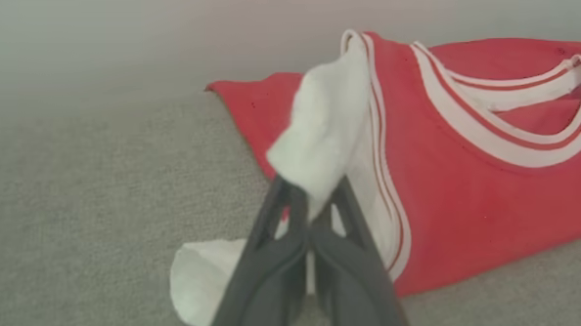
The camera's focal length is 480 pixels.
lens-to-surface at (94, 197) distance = 0.237 m
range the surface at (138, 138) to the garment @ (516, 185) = 0.208 m
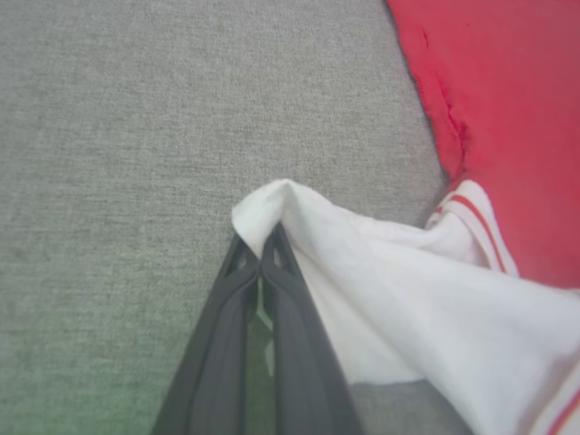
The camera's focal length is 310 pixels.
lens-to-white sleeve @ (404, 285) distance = 0.099 m
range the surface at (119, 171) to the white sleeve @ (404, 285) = 0.104 m
